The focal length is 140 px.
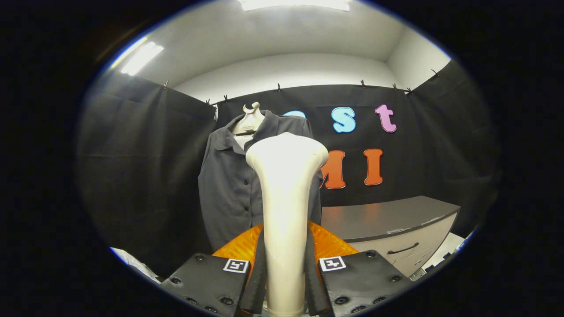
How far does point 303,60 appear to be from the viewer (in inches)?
64.54

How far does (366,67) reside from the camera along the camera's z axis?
1.487 m

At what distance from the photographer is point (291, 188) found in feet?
0.387

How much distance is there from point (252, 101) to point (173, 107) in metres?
0.757

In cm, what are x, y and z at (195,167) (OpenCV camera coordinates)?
(-69.7, 2.5, 95.7)

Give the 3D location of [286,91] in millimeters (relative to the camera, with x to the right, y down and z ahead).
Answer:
(1, -793, 1208)

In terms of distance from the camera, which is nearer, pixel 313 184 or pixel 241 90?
pixel 313 184

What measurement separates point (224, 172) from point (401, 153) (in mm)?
1285

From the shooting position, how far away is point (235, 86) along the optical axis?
175.4cm

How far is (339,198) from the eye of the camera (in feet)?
3.485

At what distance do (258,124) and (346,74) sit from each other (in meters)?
1.894

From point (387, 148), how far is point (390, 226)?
2.921 ft

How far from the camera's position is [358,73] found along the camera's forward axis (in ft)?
4.900

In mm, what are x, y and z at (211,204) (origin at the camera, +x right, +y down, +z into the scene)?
(-267, 167, 448)

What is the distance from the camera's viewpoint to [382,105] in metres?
0.985

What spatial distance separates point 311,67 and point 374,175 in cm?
183.5

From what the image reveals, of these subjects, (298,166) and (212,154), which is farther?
(212,154)

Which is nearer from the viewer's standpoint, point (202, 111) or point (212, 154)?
point (212, 154)

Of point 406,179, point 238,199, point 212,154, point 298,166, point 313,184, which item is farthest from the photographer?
point 406,179

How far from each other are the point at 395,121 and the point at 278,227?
138.0cm

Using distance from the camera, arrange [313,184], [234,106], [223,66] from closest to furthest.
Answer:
[313,184], [234,106], [223,66]

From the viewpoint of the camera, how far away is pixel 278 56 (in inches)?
67.55

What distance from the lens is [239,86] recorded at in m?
1.741
